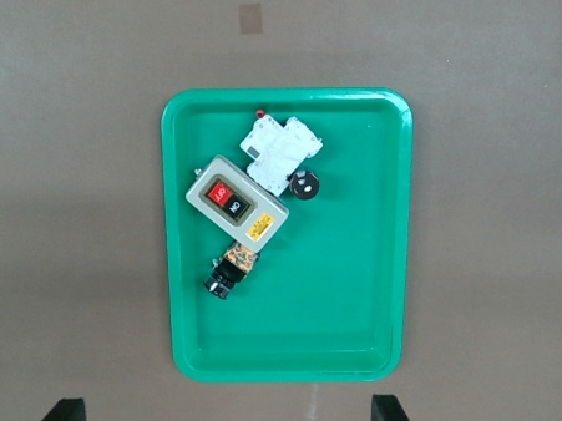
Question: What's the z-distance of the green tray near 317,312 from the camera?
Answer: 57.7 cm

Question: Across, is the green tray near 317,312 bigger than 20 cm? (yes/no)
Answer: yes

